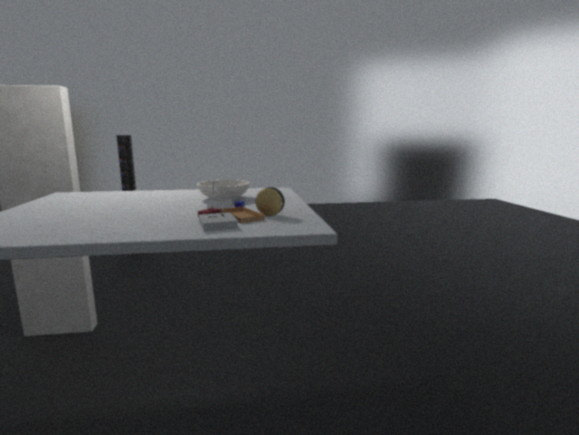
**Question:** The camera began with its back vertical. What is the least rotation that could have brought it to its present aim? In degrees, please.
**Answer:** 13

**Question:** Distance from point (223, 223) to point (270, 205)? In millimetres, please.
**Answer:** 191

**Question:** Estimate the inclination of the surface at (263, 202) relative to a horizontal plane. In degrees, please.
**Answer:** 90

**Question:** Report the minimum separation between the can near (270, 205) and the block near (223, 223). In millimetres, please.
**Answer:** 89

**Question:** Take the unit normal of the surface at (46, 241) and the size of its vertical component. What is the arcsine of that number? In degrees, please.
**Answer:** 89

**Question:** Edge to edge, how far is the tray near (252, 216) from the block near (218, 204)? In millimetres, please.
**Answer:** 37

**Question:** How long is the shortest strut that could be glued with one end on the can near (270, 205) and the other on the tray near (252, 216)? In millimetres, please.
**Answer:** 11

